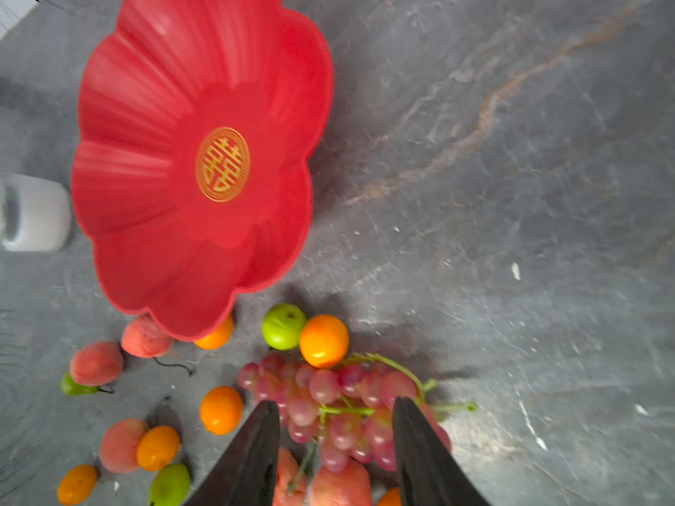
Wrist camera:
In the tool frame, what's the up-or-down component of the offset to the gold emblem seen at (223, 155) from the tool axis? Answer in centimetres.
4.7 cm up.
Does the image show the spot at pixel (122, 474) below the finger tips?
Yes.
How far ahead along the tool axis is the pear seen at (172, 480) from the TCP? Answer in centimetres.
7.6 cm.
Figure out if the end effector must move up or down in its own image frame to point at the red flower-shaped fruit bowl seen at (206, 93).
Up.
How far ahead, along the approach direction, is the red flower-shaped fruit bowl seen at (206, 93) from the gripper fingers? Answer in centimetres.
22.3 cm.
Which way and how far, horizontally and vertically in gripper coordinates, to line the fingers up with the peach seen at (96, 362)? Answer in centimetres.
22.9 cm to the left; 12.8 cm down.
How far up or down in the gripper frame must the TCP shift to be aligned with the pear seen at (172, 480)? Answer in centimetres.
19.1 cm down.
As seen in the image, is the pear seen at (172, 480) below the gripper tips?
Yes.
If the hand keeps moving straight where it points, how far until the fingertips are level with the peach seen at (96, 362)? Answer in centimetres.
14.2 cm.
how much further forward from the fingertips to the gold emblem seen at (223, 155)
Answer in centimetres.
19.3 cm.
